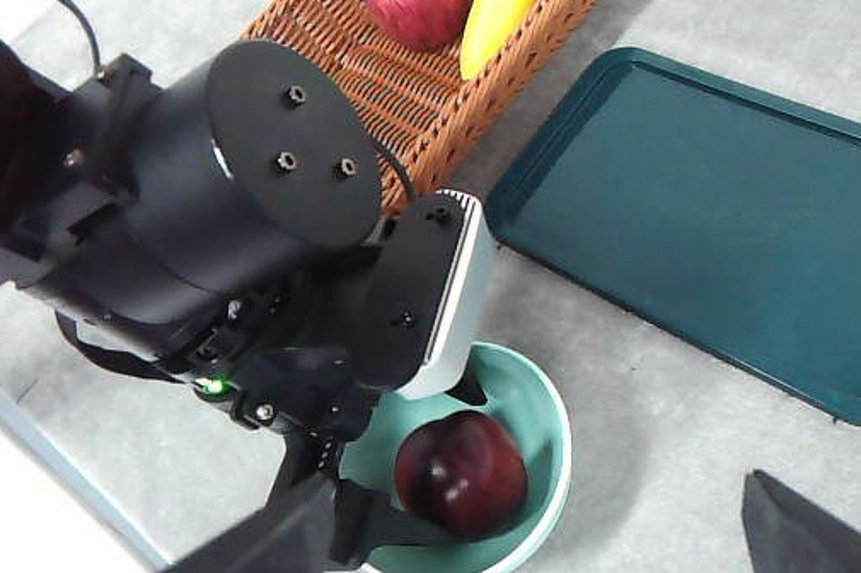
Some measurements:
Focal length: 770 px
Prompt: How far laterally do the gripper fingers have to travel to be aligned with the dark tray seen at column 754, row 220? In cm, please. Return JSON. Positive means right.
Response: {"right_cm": 12.3}

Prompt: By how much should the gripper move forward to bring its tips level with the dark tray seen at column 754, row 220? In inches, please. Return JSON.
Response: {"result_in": 12.6}

